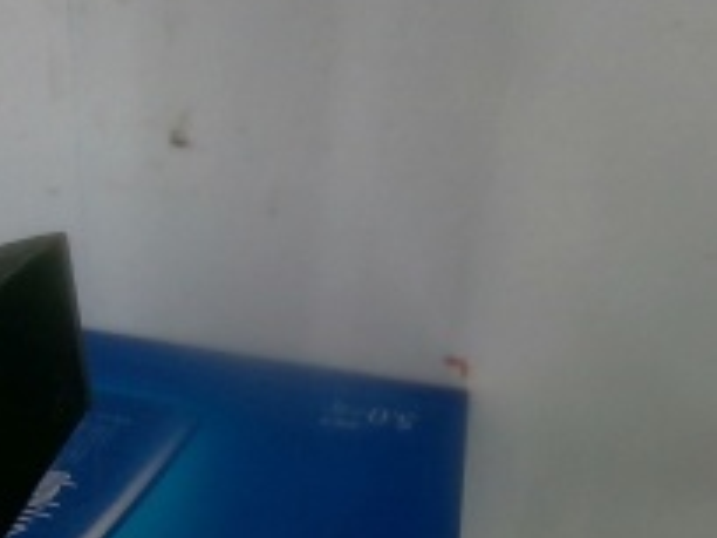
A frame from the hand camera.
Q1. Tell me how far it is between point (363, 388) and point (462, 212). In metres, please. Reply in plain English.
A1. A straight line from point (363, 388) to point (462, 212) would be 0.079 m long.

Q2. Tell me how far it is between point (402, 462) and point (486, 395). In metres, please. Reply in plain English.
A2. A straight line from point (402, 462) to point (486, 395) would be 0.059 m long.

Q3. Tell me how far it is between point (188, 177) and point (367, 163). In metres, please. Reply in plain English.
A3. A straight line from point (188, 177) to point (367, 163) would be 0.068 m long.

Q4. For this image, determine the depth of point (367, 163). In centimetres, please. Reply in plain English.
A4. In camera coordinates, point (367, 163) has a depth of 27.4 cm.

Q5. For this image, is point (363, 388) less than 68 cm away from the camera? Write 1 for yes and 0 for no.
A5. 1

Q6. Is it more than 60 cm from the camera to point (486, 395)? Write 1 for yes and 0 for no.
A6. 0

